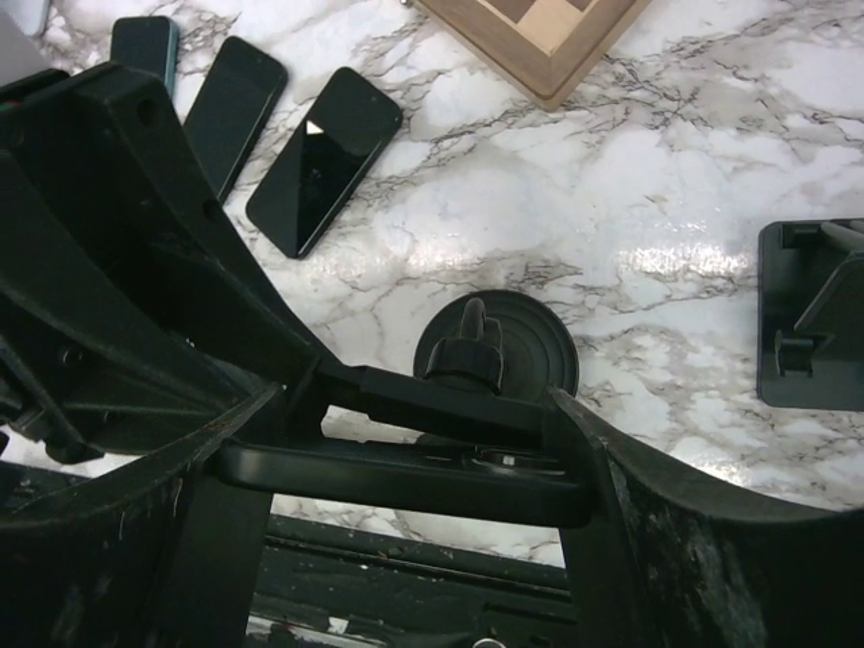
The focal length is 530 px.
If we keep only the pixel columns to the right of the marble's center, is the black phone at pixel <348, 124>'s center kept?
No
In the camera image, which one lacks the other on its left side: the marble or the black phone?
The black phone
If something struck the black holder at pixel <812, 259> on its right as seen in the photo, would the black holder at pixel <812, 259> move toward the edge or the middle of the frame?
The middle
